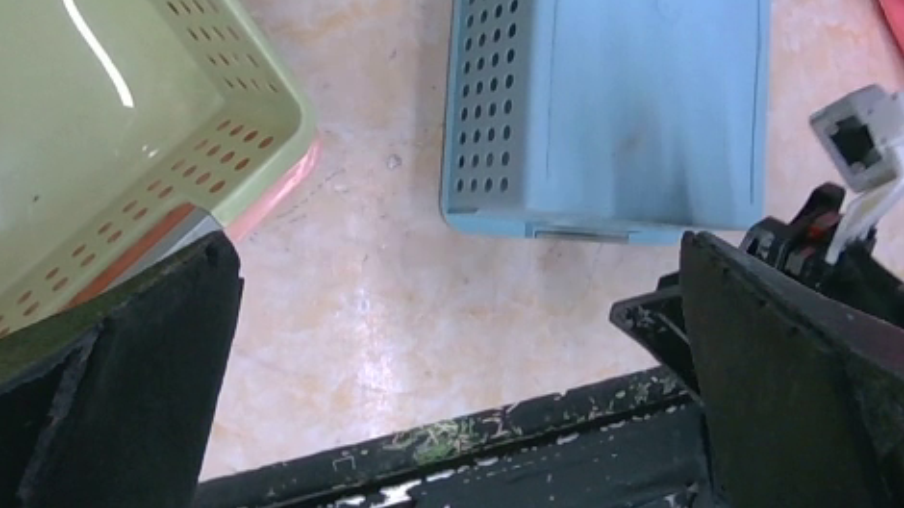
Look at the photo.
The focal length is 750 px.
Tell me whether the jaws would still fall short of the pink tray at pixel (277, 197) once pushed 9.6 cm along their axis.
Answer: Yes.
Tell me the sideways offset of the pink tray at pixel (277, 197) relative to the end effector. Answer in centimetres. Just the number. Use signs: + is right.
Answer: -8.4
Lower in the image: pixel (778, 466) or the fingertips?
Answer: Pixel (778, 466).
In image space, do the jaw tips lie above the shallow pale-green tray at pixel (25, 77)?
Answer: No.
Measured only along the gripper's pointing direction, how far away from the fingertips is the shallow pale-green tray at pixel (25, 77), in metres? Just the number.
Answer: 0.169
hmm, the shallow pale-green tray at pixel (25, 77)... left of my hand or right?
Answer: left
